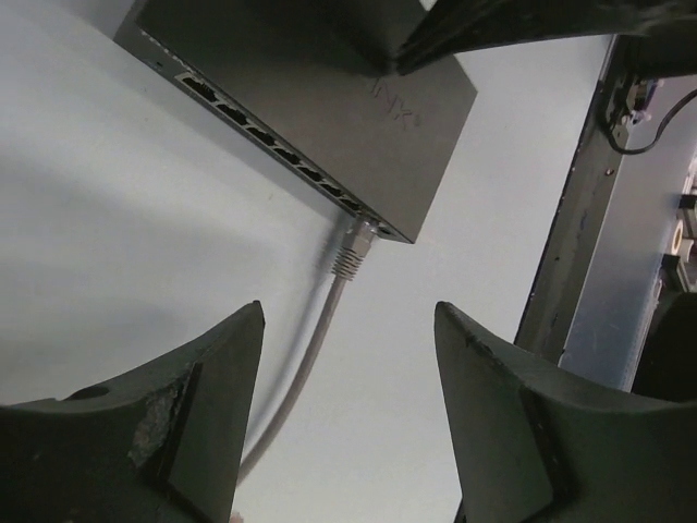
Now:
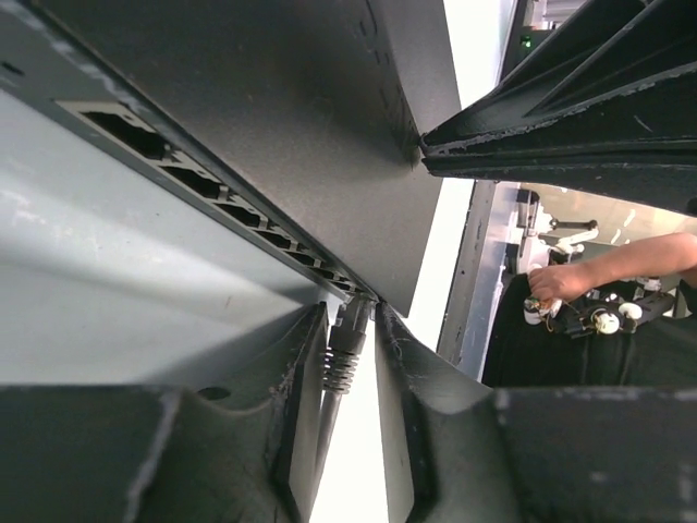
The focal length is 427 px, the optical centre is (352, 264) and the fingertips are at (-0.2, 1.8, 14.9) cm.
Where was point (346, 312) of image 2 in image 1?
[355, 225]
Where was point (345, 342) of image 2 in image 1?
[349, 243]
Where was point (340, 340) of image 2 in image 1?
[346, 240]
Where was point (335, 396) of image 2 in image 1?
[340, 279]
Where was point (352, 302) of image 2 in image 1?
[359, 218]
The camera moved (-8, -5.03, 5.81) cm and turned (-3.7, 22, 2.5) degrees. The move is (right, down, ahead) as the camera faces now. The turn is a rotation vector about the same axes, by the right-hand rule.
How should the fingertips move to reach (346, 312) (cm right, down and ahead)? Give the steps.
In image 1: (355, 225)
Lens distortion: small
Without the rotation = (355, 225) rotated by (3.7, -22, -2.5) degrees = (180, 196)
Disparity in x = 180 - 346 = -166 px
Pixels from centre = 180 - 352 = -172 px
Depth = (focal length * move right - pixels from centre * move ahead) / disparity = (427 * (-8) - (-172) * 5.81) / (-166) = (-3416 - (-999.32)) / (-166) = -2416.68 / (-166) = 14.6 cm
Right of the camera = (x - centre x) * depth / focal length = (346 - 352) * 14.6 / 427 = -0.2 cm
Down from the camera = (y - centre y) * depth / focal length = (312 - 264) * 14.6 / 427 = 1.6 cm
From the fingertips = (right, down, depth) - fingertips = (-0.2, 1.6, 14.6) - (-0.2, 1.8, 14.9) = (0.0, -0.2, -0.3) cm
Would closing now pinch that exact spot? yes
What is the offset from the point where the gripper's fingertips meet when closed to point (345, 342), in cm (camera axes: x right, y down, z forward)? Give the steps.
In image 1: (349, 243)
Lens distortion: small
Without the rotation = (349, 243) rotated by (3.7, -22, -2.5) degrees = (174, 216)
Disparity in x = 174 - 345 = -171 px
Pixels from centre = 174 - 352 = -178 px
Depth = (focal length * move right - pixels from centre * move ahead) / disparity = (427 * (-8) - (-178) * 5.81) / (-171) = (-3416 - (-1034.18)) / (-171) = -2381.82 / (-171) = 13.9 cm
Right of the camera = (x - centre x) * depth / focal length = (345 - 352) * 13.9 / 427 = -0.2 cm
Down from the camera = (y - centre y) * depth / focal length = (342 - 264) * 13.9 / 427 = 2.5 cm
From the fingertips = (right, down, depth) - fingertips = (-0.2, 2.5, 13.9) - (-0.2, 1.8, 14.9) = (0.0, 0.7, -1.0) cm
Would closing now pinch that exact spot? yes
